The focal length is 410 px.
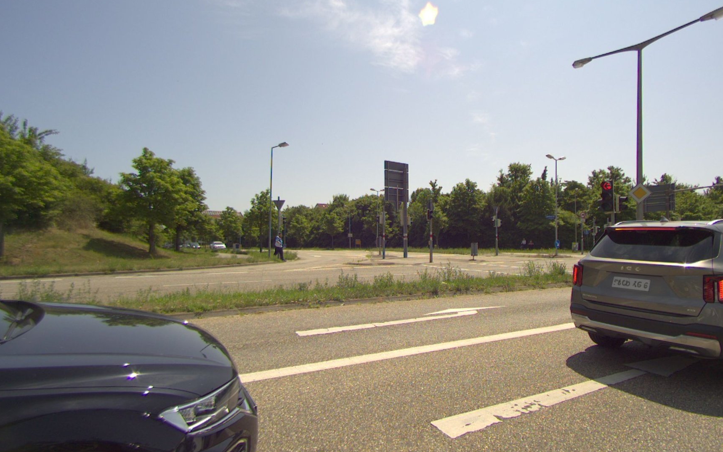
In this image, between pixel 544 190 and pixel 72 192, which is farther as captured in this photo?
pixel 544 190

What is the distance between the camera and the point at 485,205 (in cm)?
6223

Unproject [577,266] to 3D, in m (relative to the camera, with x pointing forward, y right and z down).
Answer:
(5.15, 2.74, 0.49)

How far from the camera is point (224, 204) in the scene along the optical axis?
53385mm

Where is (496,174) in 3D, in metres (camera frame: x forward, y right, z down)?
(67.20, 22.23, -8.10)

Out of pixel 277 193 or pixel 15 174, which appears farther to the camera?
pixel 277 193

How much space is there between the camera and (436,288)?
33.6 feet

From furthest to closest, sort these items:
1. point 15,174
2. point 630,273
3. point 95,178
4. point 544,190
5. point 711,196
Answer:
point 711,196 → point 544,190 → point 95,178 → point 15,174 → point 630,273

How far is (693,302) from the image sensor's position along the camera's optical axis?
12.9ft

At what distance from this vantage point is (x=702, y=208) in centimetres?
5657

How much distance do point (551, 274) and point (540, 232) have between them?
4709cm

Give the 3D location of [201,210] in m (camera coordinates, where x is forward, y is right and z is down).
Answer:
(39.20, -14.80, -1.41)

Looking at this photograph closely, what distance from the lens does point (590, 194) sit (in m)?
55.8

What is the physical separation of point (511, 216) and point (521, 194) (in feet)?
11.0

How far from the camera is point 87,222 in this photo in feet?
102

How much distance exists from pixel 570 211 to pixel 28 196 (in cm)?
5840

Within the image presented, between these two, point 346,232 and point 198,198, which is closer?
point 198,198

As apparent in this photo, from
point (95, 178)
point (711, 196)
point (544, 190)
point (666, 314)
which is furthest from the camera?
point (711, 196)

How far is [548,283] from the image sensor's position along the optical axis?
1205 centimetres

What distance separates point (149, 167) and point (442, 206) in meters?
46.1

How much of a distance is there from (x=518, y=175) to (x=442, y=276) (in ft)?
182

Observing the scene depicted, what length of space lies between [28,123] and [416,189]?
193 feet

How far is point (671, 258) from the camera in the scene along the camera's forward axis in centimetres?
417
